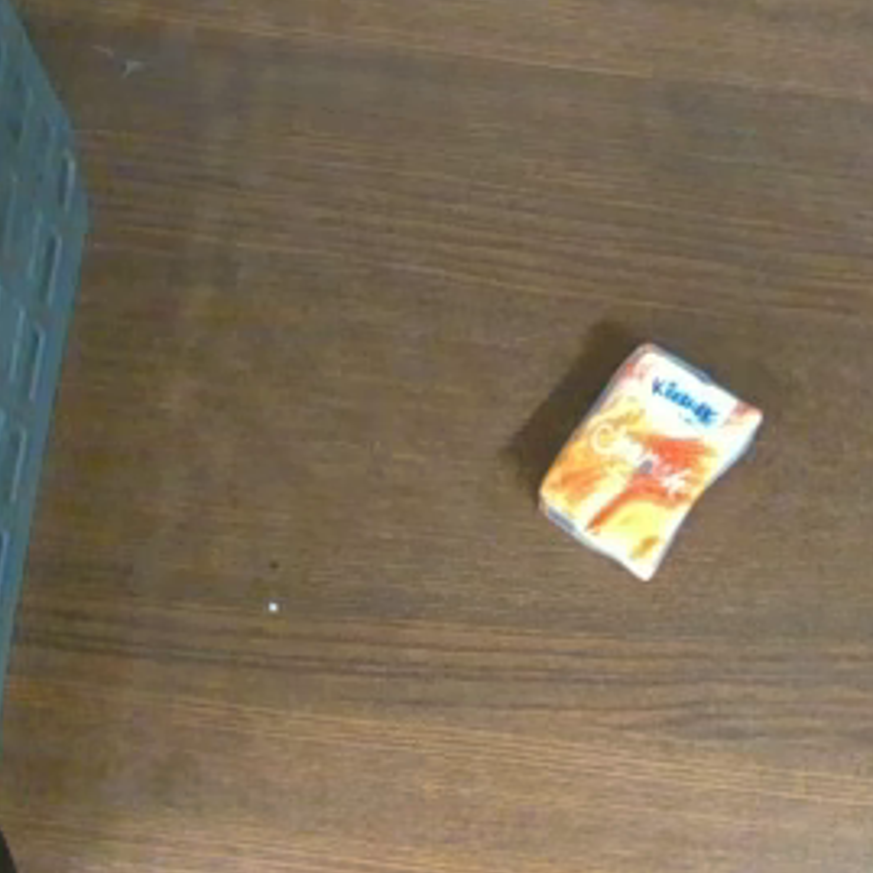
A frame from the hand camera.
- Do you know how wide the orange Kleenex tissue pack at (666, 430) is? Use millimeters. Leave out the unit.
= 50
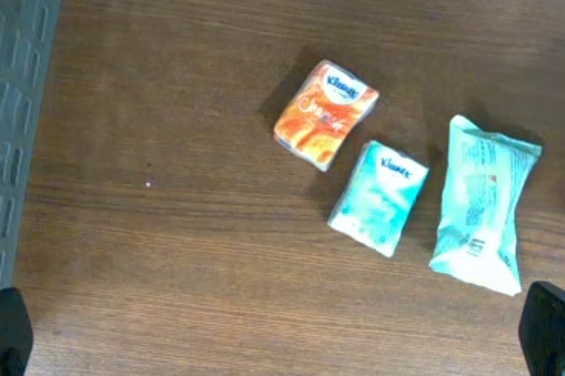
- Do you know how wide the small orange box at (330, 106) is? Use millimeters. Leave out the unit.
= 50
